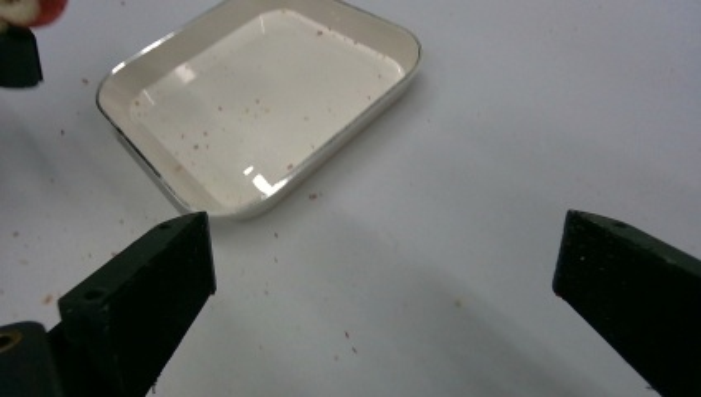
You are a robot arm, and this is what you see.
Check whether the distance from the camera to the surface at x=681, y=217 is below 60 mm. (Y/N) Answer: N
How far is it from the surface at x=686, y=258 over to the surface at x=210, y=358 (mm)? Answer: 146 mm
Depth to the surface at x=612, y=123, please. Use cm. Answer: 17.3 cm
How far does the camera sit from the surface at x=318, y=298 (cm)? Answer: 14.6 cm
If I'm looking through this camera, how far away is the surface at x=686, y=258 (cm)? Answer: 6.3 cm
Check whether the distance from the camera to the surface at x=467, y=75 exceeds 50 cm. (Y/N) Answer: N
